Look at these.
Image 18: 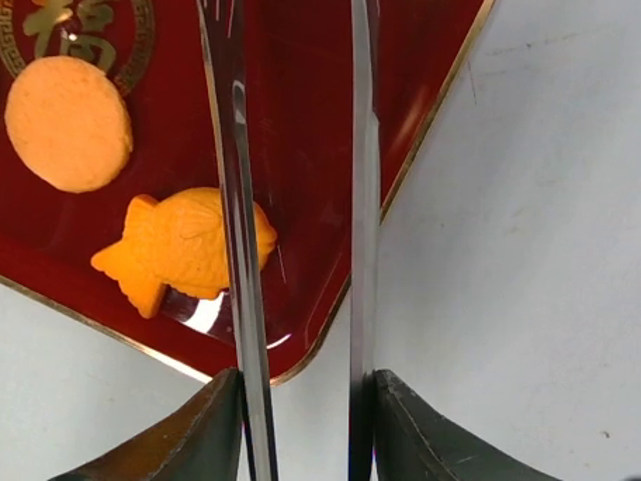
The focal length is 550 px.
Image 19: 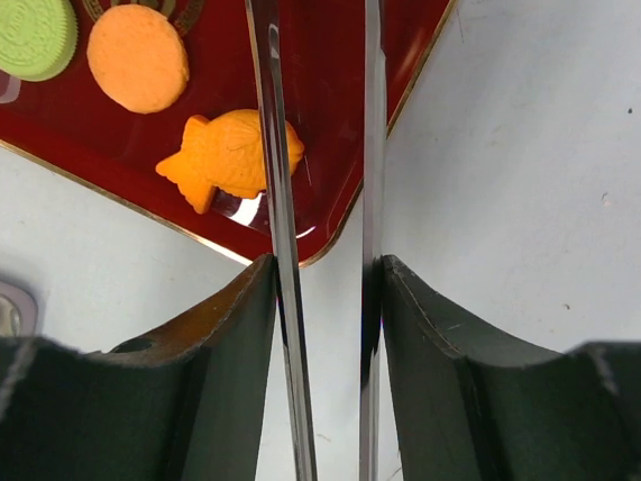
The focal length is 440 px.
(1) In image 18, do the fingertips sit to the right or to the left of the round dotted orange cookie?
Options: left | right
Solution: right
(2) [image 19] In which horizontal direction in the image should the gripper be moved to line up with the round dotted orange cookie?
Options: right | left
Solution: left
